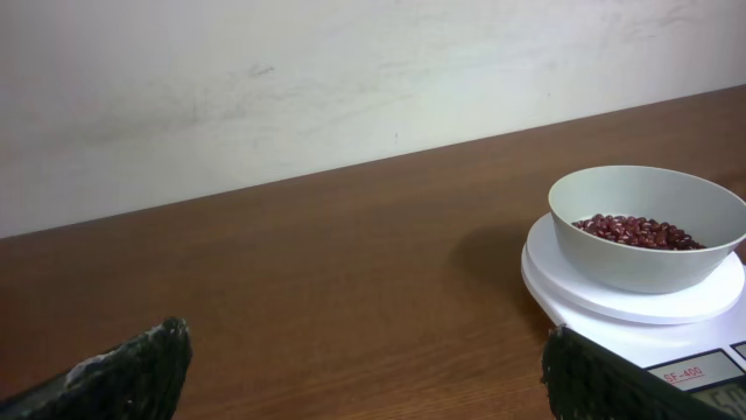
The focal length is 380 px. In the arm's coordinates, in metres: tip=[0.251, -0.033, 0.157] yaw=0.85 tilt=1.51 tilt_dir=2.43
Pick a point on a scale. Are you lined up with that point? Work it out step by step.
Scale: pixel (674, 331)
Where the gripper would land if it went straight down: below the image
Offset right in the image ≈ 0.178 m
Offset up in the image ≈ 0.110 m
Image right, in the arm's axes = (cos(yaw), sin(yaw)) = (cos(0.85), sin(0.85)) = (0.660, 0.751)
Image up, in the arm's axes = (-sin(yaw), cos(yaw)) = (-0.751, 0.660)
Move = offset right × image right + offset up × image up = 0.178 × (0.660, 0.751) + 0.110 × (-0.751, 0.660) = (0.035, 0.206) m
New position = tip + move = (0.251, -0.033) + (0.035, 0.206) = (0.286, 0.173) m
Length of the move = √(0.035² + 0.206²) = 0.209 m
Lined up (within 0.02 m)? 0.209 ≥ 0.02, so no
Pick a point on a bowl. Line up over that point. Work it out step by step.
Bowl: pixel (661, 194)
Where the gripper would land if it went straight down: below the image
Offset right in the image ≈ 0.222 m
Offset up in the image ≈ 0.207 m
Image right, in the arm's axes = (cos(yaw), sin(yaw)) = (cos(0.85), sin(0.85)) = (0.660, 0.751)
Image up, in the arm's axes = (-sin(yaw), cos(yaw)) = (-0.751, 0.660)
Move = offset right × image right + offset up × image up = 0.222 × (0.660, 0.751) + 0.207 × (-0.751, 0.660) = (-0.009, 0.303) m
New position = tip + move = (0.251, -0.033) + (-0.009, 0.303) = (0.242, 0.270) m
Length of the move = √((-0.009)² + 0.303²) = 0.303 m
Lined up before the move (within 0.02 m)? 0.303 ≥ 0.02, so no
